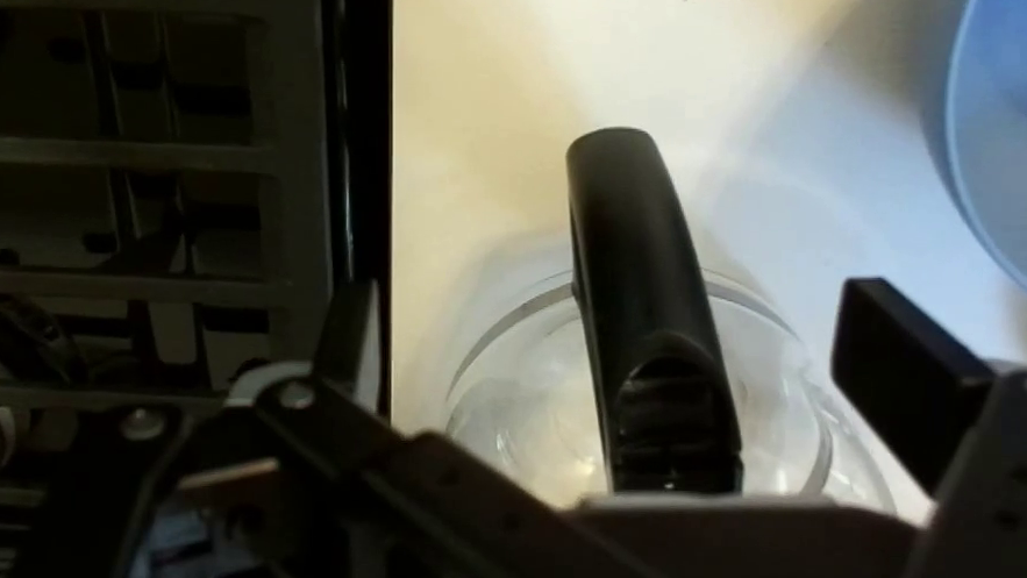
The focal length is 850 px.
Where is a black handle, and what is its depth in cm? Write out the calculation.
Pixel: (668, 419)
Opposite edges: (584, 326), (708, 303)
Apparent size = √((708 − 584)² + (326 − 303)²) = 126 px
Real size ≈ 2.9 cm
Distance = focal length × real size / apparent size = 850 × 2.9 / 126 = 19.6 cm
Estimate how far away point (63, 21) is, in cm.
30.2
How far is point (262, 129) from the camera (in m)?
0.270
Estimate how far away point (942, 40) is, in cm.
22.0
